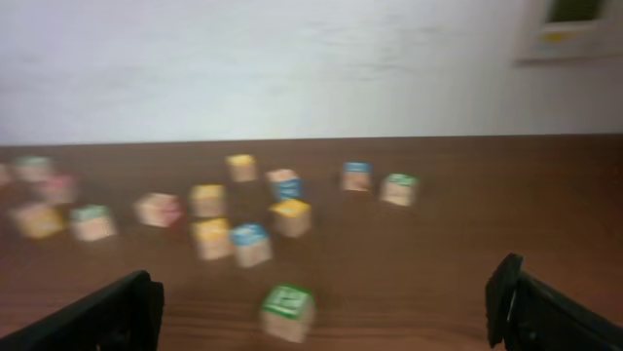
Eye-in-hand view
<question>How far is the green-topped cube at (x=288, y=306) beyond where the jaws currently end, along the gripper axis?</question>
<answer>115 millimetres</answer>
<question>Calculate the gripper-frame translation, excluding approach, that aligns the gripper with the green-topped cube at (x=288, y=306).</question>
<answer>17 millimetres left; 130 millimetres down</answer>
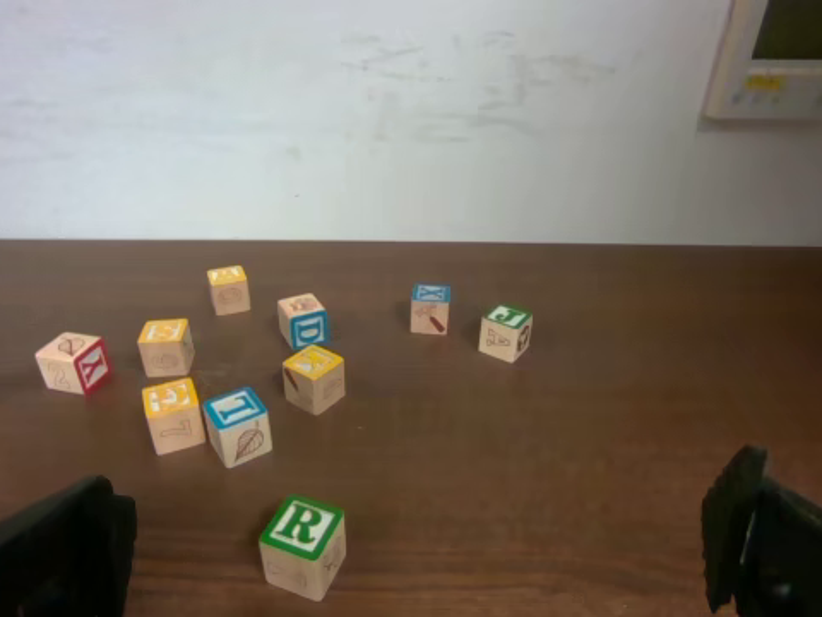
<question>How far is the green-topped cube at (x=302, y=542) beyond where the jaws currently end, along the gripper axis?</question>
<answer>111 millimetres</answer>
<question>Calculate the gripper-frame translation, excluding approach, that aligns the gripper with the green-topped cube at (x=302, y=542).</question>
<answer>41 millimetres left; 129 millimetres down</answer>
